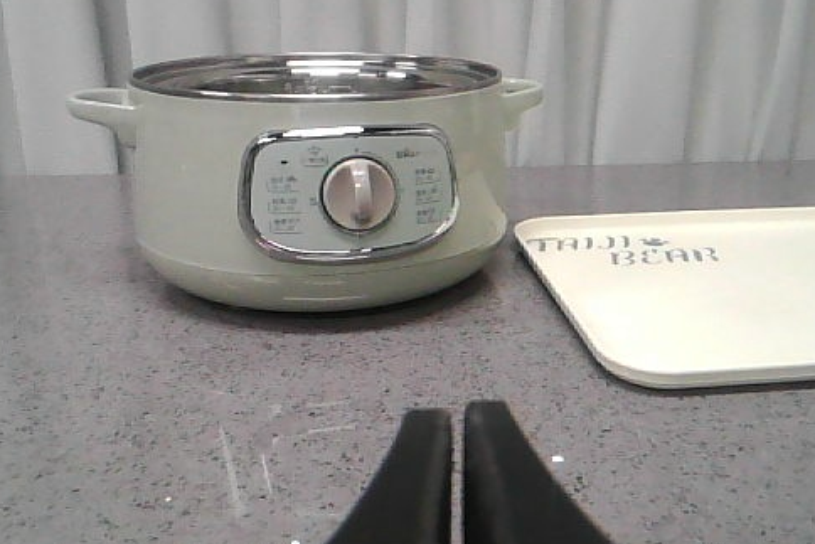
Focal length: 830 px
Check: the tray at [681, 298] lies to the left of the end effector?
No

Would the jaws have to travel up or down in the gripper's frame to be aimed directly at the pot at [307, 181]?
Down

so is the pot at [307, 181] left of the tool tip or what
Yes

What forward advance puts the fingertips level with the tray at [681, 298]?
Approx. 0.369 metres

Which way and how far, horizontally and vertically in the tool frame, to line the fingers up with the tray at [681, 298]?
0.149 metres right and 0.149 metres down

